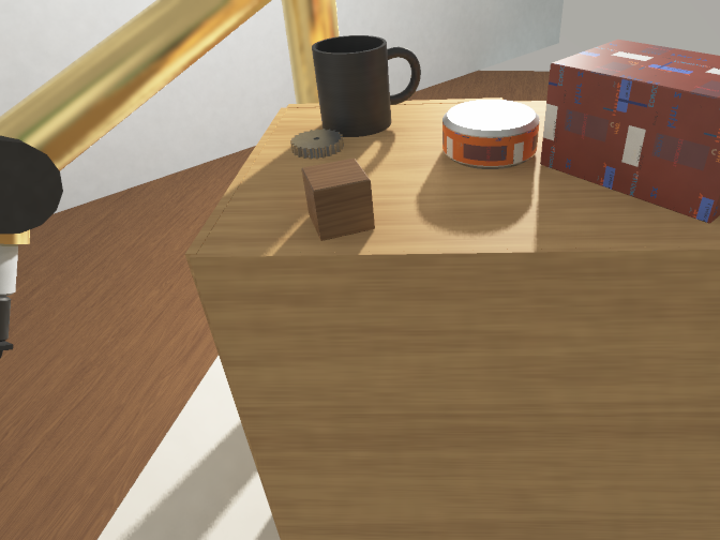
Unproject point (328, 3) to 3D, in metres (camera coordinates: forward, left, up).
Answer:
(0.756, 0.042, 0.363)

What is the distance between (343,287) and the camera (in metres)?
0.39

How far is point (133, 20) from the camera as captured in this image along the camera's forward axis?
650mm

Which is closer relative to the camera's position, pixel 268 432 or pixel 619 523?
pixel 268 432

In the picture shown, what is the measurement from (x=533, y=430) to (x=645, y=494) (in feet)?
0.48

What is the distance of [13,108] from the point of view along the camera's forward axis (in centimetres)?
61.7

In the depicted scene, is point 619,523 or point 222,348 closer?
point 222,348

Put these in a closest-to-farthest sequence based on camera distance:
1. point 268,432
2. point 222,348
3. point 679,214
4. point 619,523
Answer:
point 679,214 → point 222,348 → point 268,432 → point 619,523

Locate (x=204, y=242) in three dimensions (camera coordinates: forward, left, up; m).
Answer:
(0.407, 0.111, 0.020)

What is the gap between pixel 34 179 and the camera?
608 millimetres

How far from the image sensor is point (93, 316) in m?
2.35

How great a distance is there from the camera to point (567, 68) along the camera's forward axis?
0.41m

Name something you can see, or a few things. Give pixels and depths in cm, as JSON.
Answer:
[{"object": "box", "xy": [666, 123], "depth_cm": 36.2}, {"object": "mug", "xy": [359, 83], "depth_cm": 51.9}, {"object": "block", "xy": [339, 198], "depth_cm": 37.9}, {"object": "can", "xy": [490, 134], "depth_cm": 44.5}]

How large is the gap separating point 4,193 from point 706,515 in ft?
2.53

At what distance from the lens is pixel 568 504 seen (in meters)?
0.52

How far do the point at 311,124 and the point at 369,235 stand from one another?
23.7 cm

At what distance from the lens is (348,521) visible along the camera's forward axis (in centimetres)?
57.1

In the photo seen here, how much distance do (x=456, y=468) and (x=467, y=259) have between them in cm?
23.5
